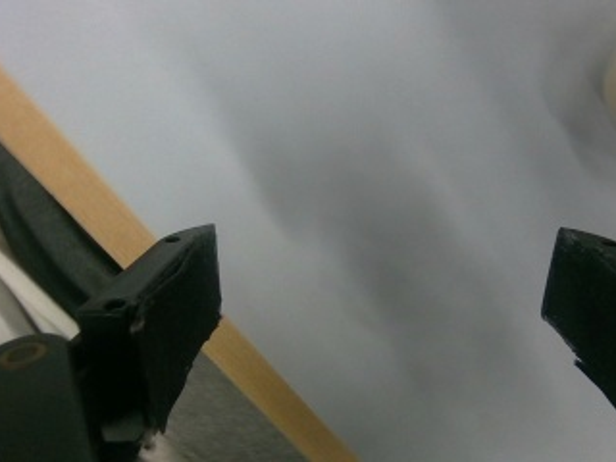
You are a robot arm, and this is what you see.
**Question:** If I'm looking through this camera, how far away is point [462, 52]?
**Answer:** Its depth is about 119 mm.

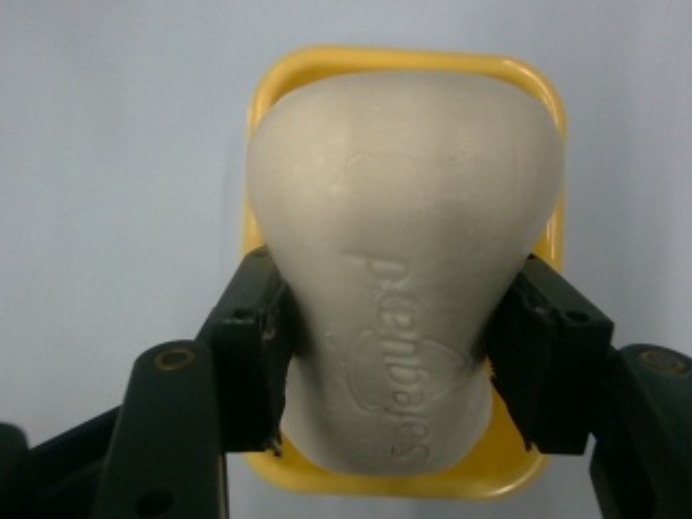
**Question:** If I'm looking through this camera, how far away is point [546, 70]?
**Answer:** Its depth is about 175 mm.

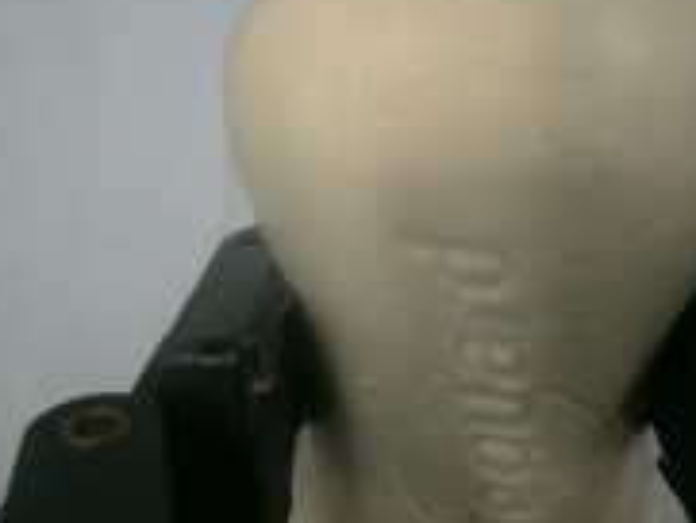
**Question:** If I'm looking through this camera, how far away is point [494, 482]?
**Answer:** Its depth is about 85 mm.

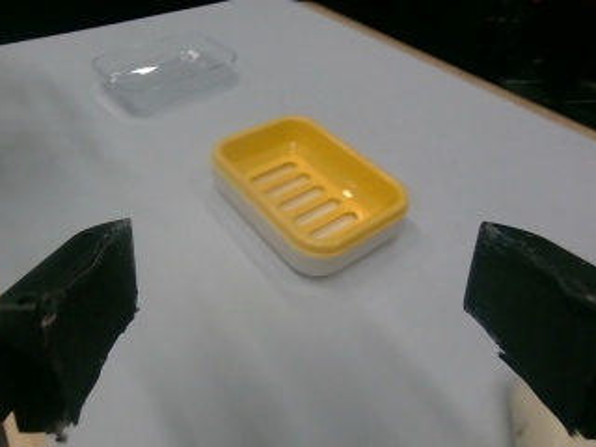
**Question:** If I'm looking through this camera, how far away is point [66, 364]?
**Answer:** Its depth is about 59 mm.

